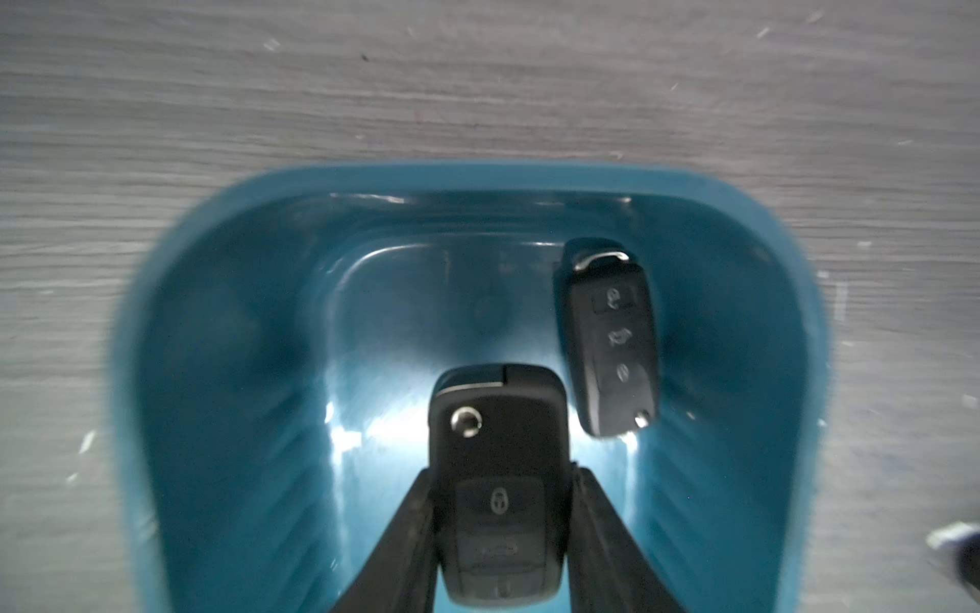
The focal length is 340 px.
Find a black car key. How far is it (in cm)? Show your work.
Location: (498, 409)
Edges: (432, 490), (570, 481)
Size in pixels = √((570 - 432)² + (490 - 481)²) = 138 px
Physical size ≈ 3.0 cm
Distance from the camera = focal length · physical size / size in pixels = 340 · 3.0 / 138 = 7.4 cm
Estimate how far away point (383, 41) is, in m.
0.12
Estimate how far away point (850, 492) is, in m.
0.17
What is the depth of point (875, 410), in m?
0.17
